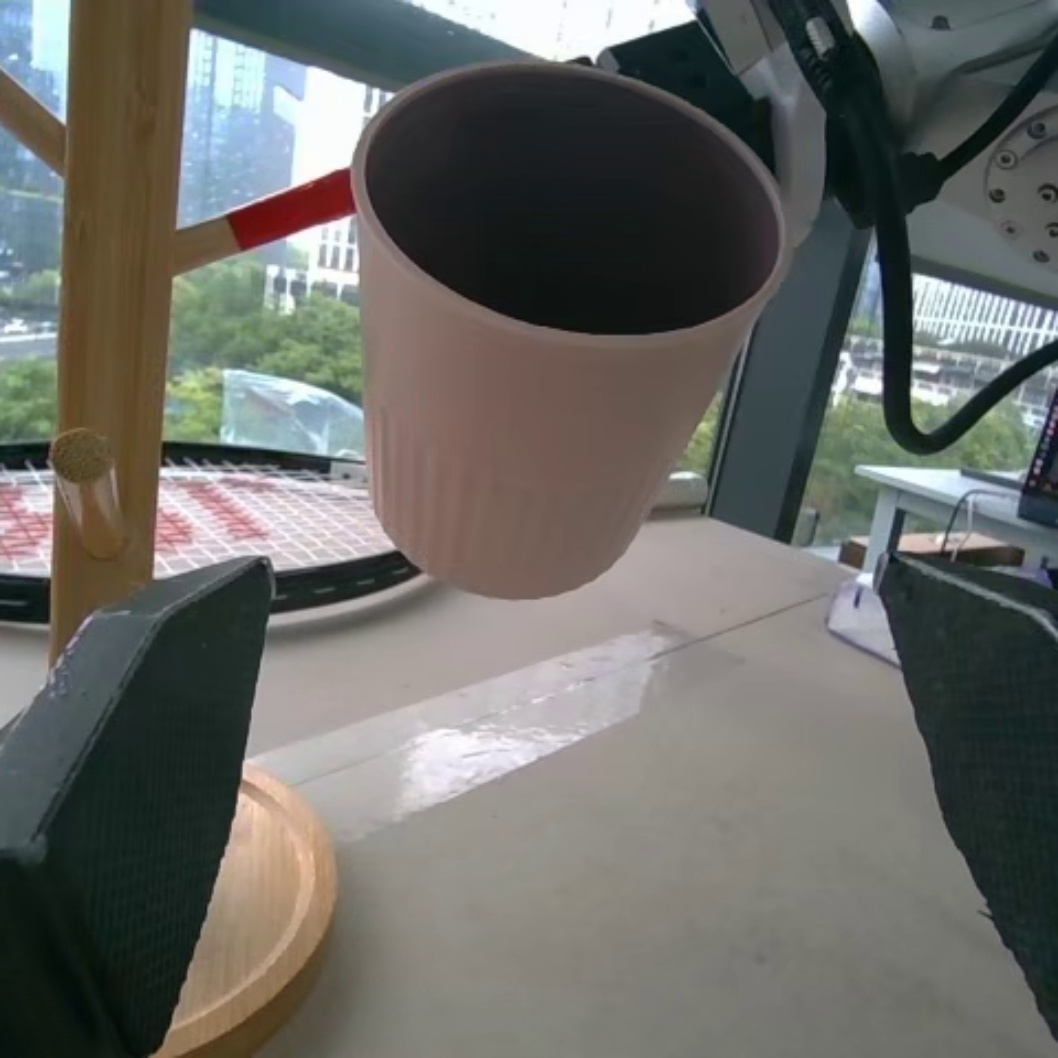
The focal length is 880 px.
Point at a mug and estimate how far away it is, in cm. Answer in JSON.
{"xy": [554, 333], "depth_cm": 12.6}
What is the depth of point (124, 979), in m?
0.065
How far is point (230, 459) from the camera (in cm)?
58.9
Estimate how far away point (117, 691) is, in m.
0.065
